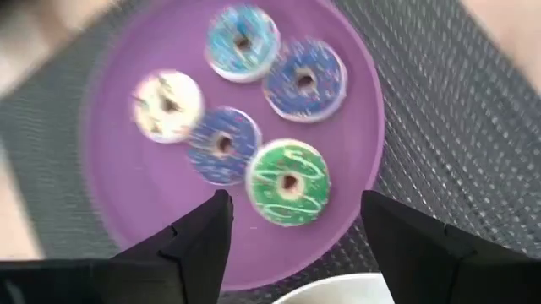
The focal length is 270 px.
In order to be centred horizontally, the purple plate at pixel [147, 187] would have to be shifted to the right.
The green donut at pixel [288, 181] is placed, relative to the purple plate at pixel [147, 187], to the right in this shot.
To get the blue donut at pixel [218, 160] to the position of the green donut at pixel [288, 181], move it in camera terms 42 mm to the right, 12 mm down and 14 mm back.
